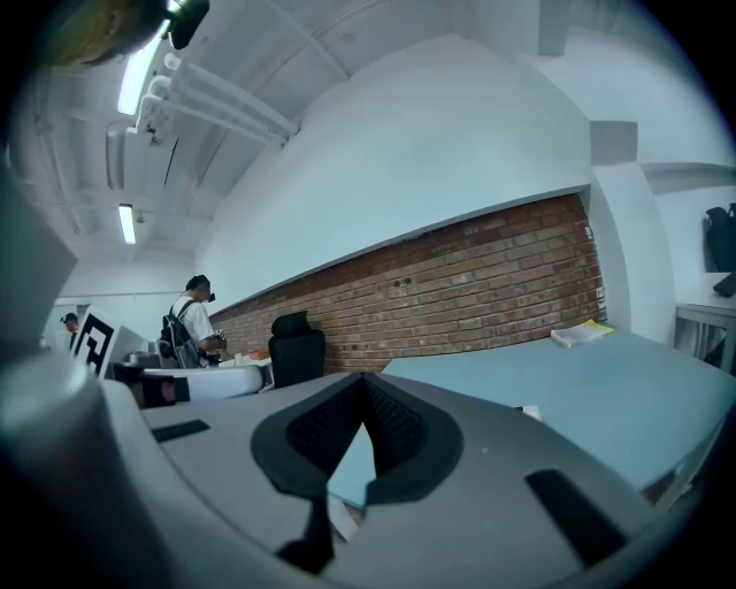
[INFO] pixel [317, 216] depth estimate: 110.6 cm
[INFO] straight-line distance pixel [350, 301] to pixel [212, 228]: 310.0 cm
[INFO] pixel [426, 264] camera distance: 92.1 cm
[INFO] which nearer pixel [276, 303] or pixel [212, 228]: pixel [276, 303]
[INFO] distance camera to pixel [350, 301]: 116.6 cm
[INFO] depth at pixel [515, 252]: 69.6 cm
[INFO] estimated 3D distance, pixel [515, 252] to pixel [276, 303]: 187.5 cm
